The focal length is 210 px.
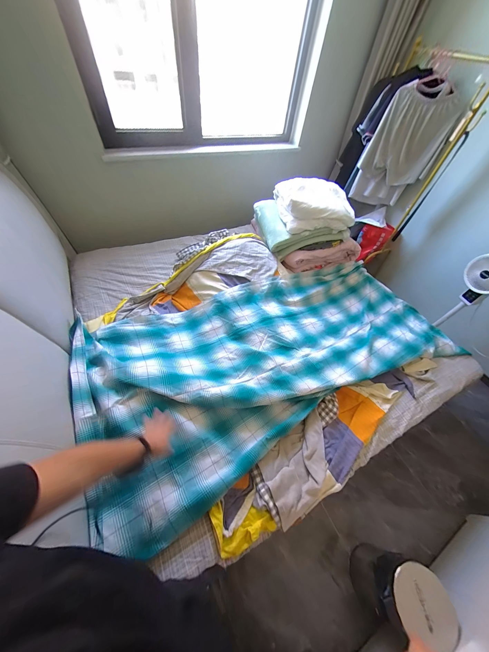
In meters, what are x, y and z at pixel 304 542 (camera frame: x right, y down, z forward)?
(0.291, 1.052, 1.042)

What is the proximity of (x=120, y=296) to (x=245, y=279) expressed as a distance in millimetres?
723

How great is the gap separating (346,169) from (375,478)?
2173 mm

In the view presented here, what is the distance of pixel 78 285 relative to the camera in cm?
123.7

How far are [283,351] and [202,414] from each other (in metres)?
0.46

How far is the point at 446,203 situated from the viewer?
140.1 cm

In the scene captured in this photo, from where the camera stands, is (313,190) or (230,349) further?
(313,190)

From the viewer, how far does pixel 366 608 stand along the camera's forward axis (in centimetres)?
82.7

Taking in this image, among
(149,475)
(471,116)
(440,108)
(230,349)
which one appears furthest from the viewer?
(440,108)

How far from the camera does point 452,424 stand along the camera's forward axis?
132.8 cm

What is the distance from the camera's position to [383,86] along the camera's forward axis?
1.40 m

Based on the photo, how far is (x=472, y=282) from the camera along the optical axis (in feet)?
4.12

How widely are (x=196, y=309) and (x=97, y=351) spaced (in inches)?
19.39

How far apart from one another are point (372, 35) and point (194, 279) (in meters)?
1.85

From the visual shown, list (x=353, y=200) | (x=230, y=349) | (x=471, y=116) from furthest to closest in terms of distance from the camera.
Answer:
1. (x=353, y=200)
2. (x=471, y=116)
3. (x=230, y=349)

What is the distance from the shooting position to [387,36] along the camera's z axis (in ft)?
4.29

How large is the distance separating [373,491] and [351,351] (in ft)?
2.59

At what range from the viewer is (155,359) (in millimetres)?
920

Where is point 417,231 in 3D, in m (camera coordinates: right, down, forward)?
(1.257, -0.683, 1.556)

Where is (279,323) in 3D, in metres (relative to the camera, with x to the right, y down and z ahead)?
(0.184, -0.012, 1.135)

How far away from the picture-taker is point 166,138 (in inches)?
57.17

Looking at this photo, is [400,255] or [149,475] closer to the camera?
[149,475]
